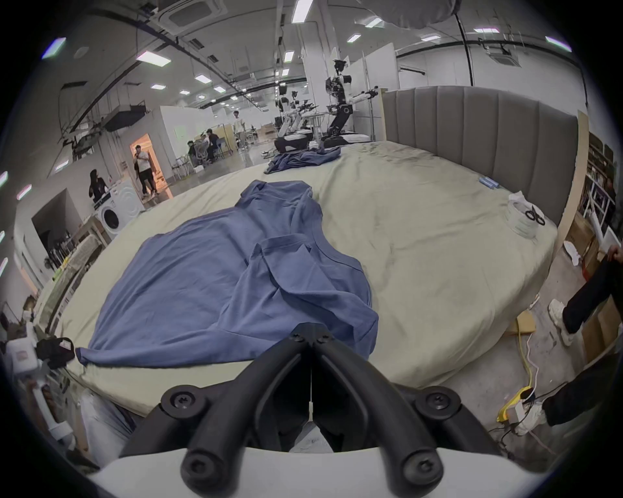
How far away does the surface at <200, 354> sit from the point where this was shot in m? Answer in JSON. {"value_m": 0.18}
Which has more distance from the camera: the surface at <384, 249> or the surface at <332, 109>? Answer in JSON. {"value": "surface at <332, 109>"}
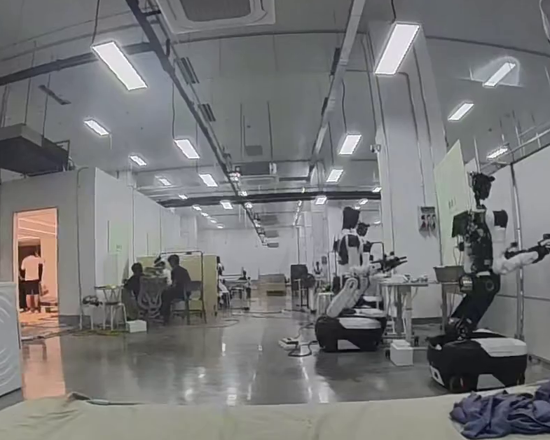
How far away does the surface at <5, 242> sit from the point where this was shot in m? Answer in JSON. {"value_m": 6.78}
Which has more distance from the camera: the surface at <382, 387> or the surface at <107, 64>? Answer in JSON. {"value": "surface at <107, 64>"}
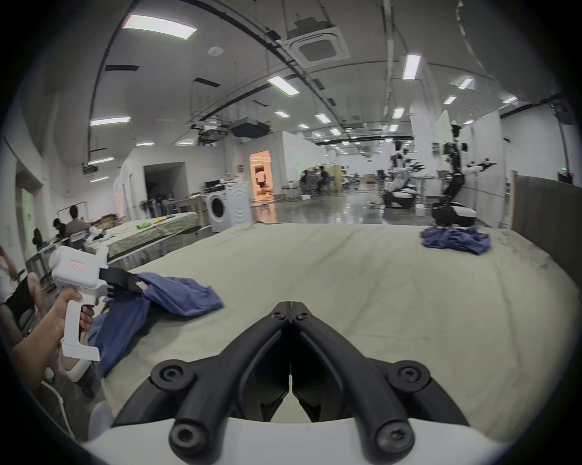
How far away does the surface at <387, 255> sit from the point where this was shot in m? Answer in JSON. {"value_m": 0.54}
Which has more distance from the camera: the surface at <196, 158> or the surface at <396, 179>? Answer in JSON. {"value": "surface at <196, 158>"}
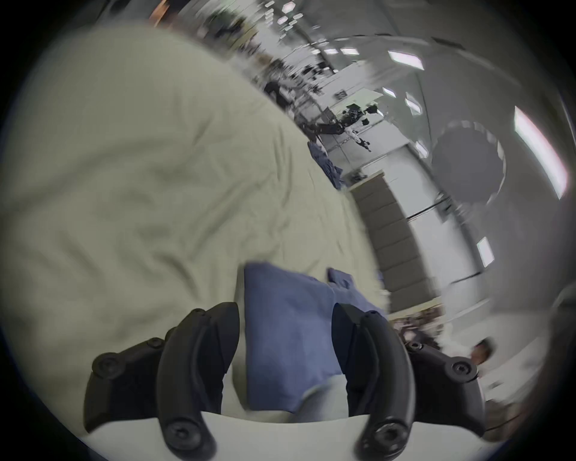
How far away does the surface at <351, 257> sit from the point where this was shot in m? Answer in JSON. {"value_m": 0.53}
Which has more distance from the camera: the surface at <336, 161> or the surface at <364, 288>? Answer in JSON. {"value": "surface at <336, 161>"}
